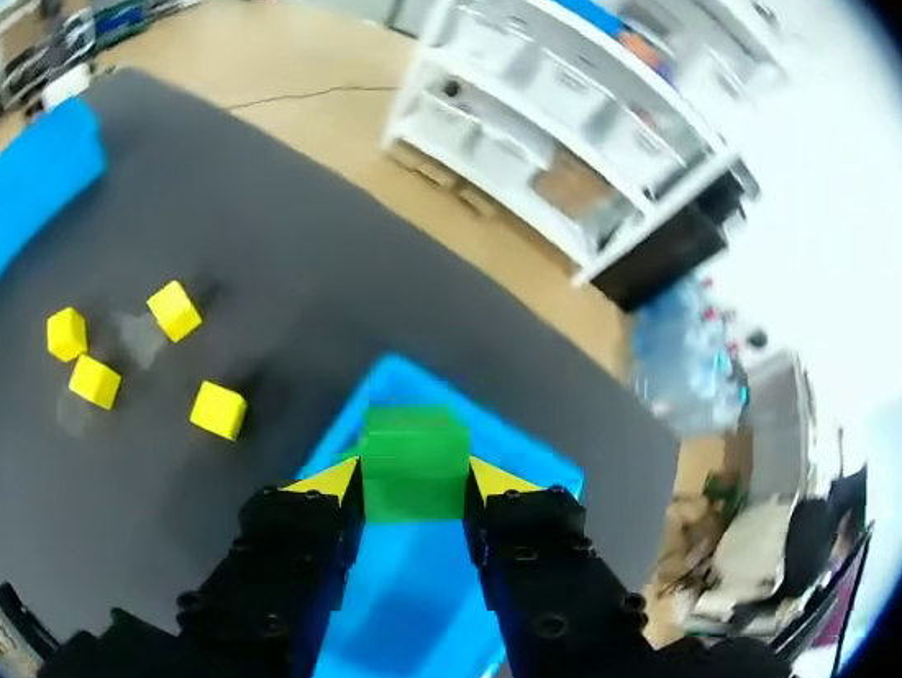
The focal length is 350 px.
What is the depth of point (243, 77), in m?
1.358
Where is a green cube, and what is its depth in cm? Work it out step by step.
Location: (412, 450)
Endpoints: (361, 463), (468, 463)
Apparent size = 468 − 361 = 107 px
Actual size ≈ 3.4 cm
Distance from the camera = focal length × actual size / apparent size = 350 × 3.4 / 107 = 11.1 cm
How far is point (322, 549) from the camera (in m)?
0.066
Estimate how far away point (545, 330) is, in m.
0.351
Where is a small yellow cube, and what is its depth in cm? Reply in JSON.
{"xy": [176, 314], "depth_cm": 20.9}
